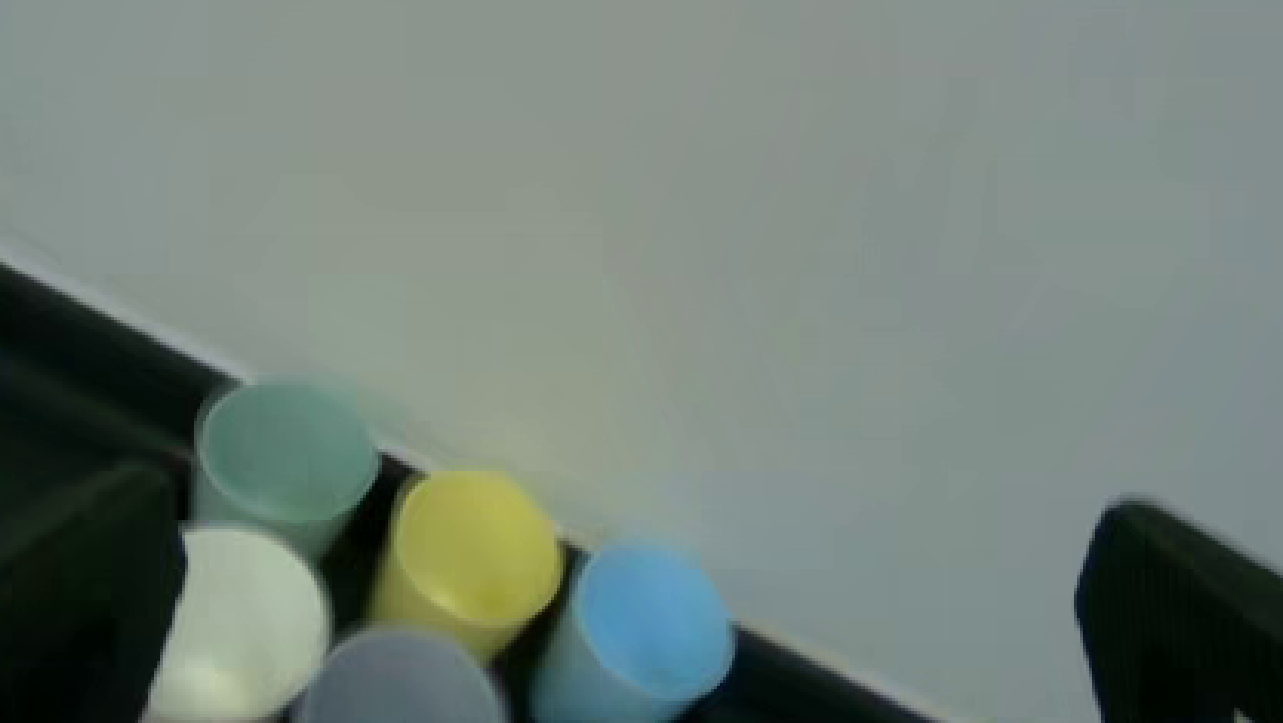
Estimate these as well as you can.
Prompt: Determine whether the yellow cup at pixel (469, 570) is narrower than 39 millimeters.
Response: no

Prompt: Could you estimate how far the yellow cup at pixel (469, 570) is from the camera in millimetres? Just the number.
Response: 424

